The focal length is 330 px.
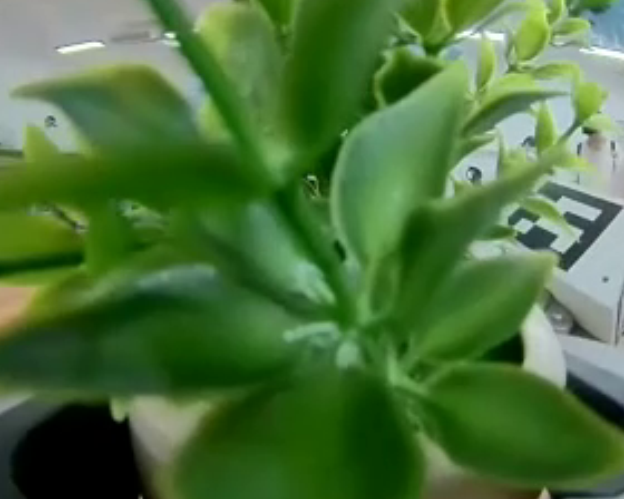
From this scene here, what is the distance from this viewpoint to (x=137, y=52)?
4288 millimetres

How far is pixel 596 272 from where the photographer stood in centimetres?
11.0

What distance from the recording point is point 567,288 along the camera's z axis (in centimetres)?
11.6

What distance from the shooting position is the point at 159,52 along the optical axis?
4350 mm
